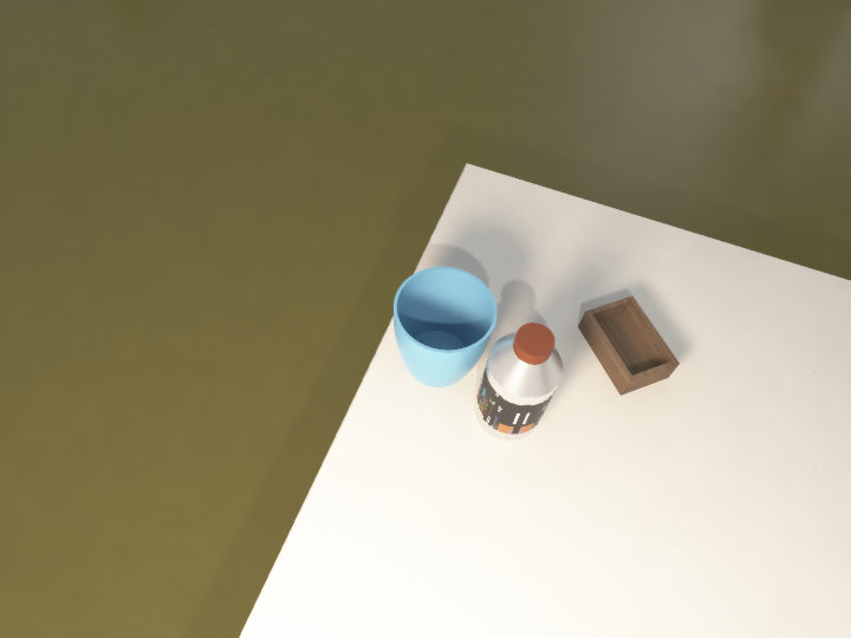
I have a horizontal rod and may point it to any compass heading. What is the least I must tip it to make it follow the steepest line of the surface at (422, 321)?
76°
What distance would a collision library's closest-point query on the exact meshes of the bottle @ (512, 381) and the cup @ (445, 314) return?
0.3 inches
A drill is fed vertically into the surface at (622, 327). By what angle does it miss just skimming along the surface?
90°
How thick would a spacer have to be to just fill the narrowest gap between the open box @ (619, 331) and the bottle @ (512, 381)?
3.0 inches
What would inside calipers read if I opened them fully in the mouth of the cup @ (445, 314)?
3.3 inches
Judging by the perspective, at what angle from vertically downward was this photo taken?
33°
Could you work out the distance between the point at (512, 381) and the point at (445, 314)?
5.4 inches
